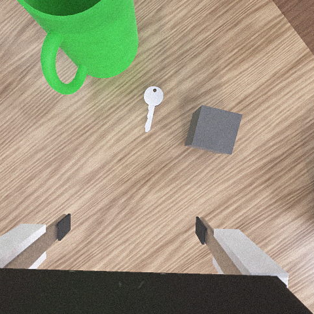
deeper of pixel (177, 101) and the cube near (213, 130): Pixel (177, 101).
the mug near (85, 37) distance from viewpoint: 12.8 centimetres.
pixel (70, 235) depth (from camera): 20.8 centimetres.
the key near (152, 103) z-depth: 20.1 centimetres.
